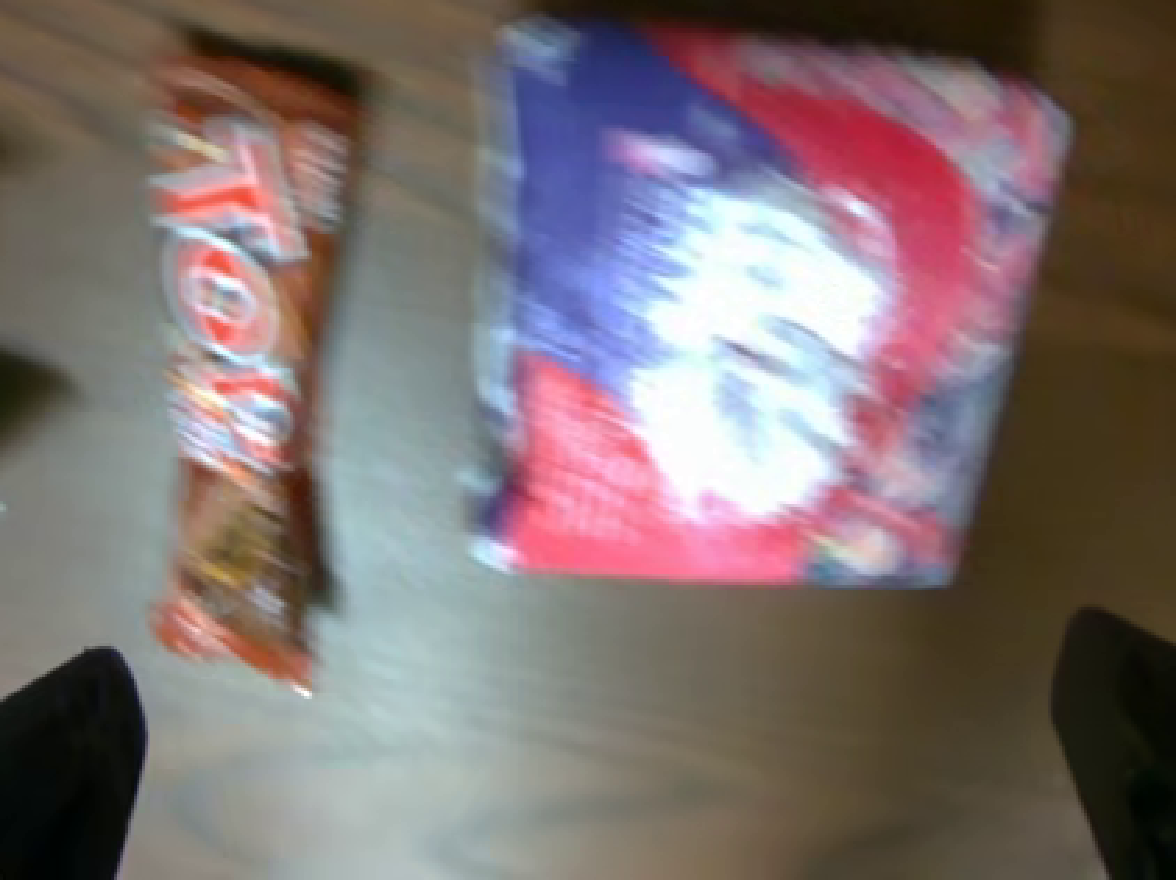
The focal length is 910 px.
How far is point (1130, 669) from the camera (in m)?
0.082
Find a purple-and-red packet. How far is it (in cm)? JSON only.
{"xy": [762, 296], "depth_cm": 19.8}
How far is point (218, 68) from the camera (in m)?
0.228
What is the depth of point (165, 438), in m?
0.269
